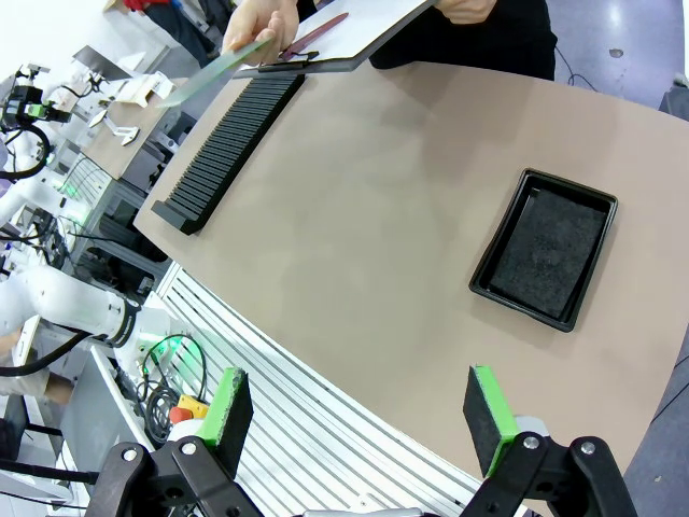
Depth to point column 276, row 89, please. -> 33.3 inches or so.
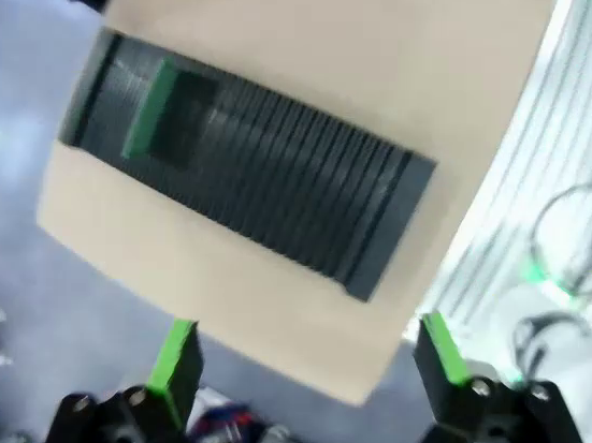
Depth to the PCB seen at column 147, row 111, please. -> 16.8 inches or so.
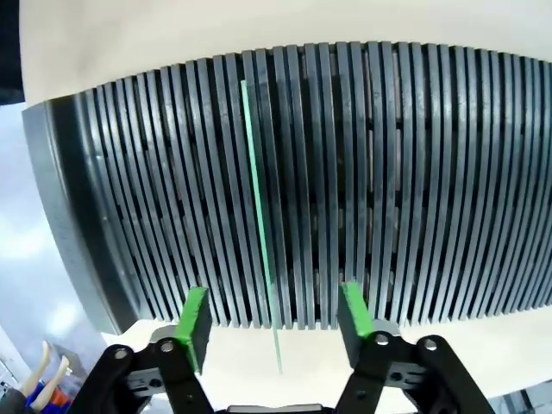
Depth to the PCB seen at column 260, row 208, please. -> 6.4 inches or so.
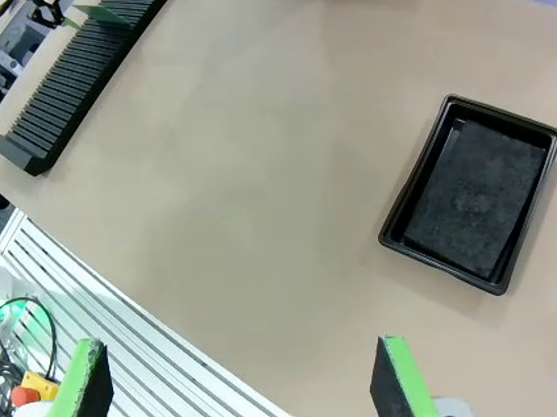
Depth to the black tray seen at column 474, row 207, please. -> 18.2 inches or so.
